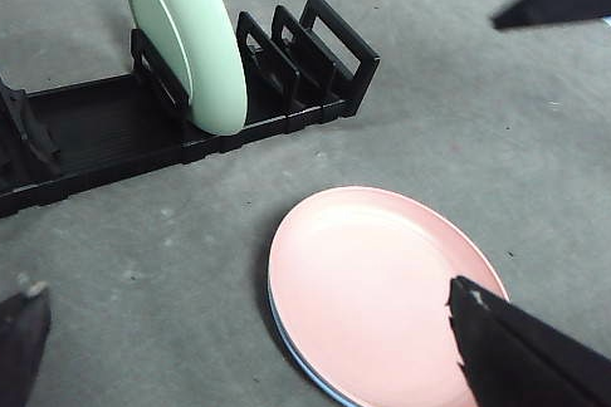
how far ahead of the gripper tips is the dish rack at (91, 128) along its axis
In metres, please. Answer in JSON.
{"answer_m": 0.400}

Check whether the dish rack at (91, 128) lies right of the TCP. Answer in JSON.
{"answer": false}

